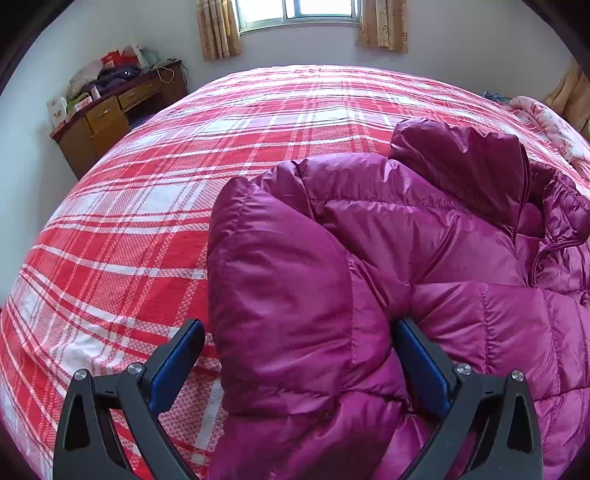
Of the two, the point at (458, 384) and the point at (281, 146), which one is farther back? Answer: the point at (281, 146)
Depth to the point at (241, 216), please. Answer: 9.5 cm
So is the point at (333, 332) further from the camera than 4.8 cm, would you say? (Y/N) Answer: Y
Which sits further from the lens, the point at (418, 177) or the point at (123, 226)? Answer: the point at (123, 226)
17 cm: is the point at (465, 208) farther than that from the camera? (Y/N) Answer: N
I need the actual distance from the point at (281, 146) to the point at (123, 226), not the on-screen one. Answer: 18.7 cm
